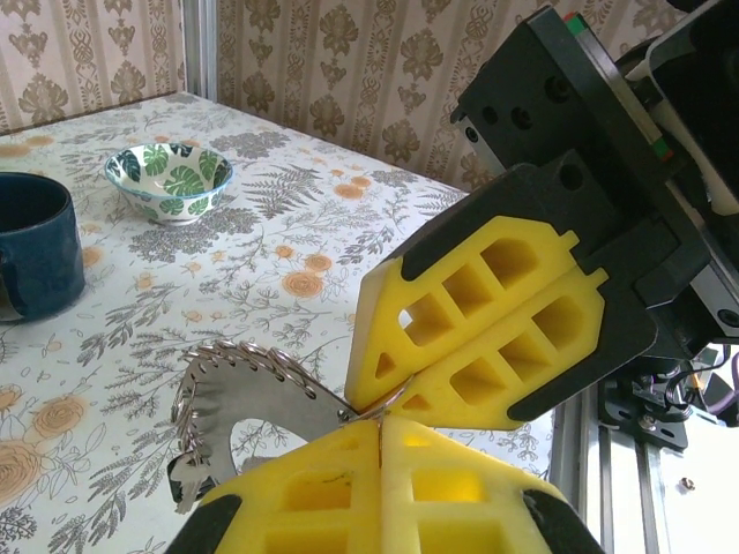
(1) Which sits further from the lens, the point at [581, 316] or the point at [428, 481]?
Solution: point at [581, 316]
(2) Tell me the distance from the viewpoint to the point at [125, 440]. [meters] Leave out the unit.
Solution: 0.286
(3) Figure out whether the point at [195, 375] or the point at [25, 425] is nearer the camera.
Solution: point at [195, 375]
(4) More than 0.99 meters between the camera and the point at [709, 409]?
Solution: No
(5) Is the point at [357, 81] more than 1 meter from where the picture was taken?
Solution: No
